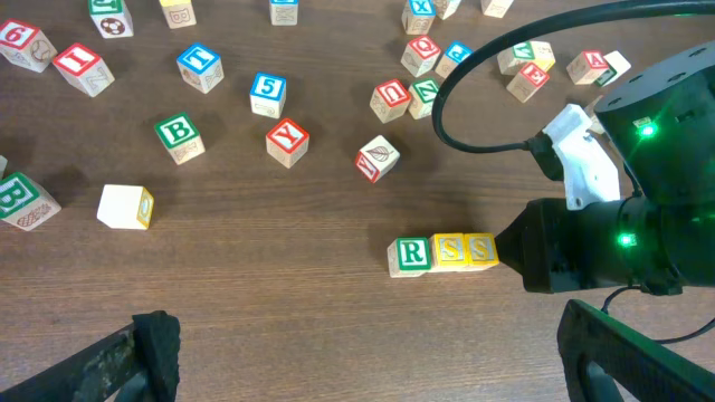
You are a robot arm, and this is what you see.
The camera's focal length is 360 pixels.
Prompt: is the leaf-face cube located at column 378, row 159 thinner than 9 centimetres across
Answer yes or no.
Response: Yes.

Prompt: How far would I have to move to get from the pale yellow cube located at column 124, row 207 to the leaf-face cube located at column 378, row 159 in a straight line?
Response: 22.3 centimetres.

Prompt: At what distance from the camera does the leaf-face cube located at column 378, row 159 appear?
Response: 35.5 centimetres.

